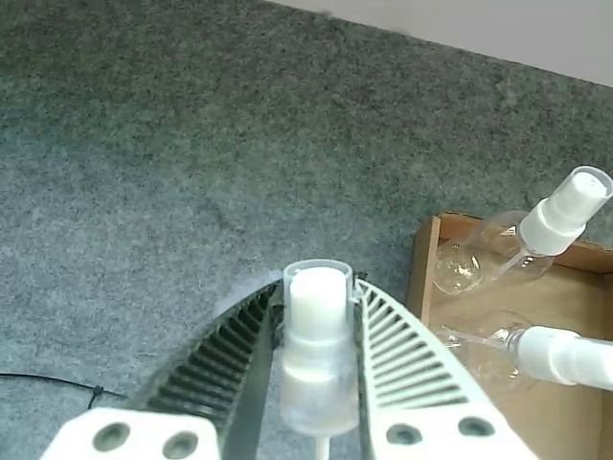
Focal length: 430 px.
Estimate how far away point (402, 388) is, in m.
0.088
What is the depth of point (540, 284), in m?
0.311
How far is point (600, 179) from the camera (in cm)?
17.6
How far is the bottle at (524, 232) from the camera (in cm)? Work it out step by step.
True size ≈ 3.5 cm
Opposite edges: (512, 211), (545, 270)
Size in pixels = √((545 − 512)² + (270 − 211)²) = 68 px
Distance from the camera = focal length × true size / size in pixels = 430 × 3.5 / 68 = 22.1 cm
